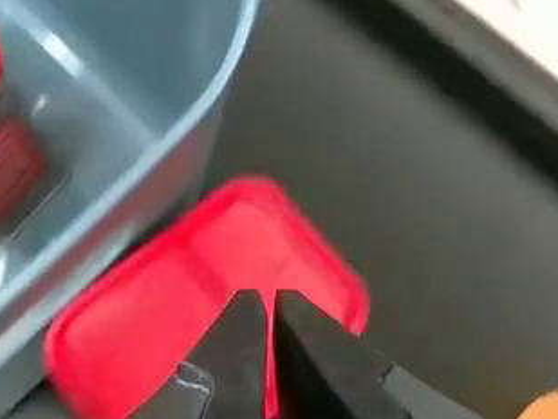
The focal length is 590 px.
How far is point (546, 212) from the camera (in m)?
0.220
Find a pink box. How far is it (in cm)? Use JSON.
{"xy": [188, 306], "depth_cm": 12.8}
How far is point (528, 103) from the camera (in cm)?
21.6
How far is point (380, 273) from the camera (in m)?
0.215
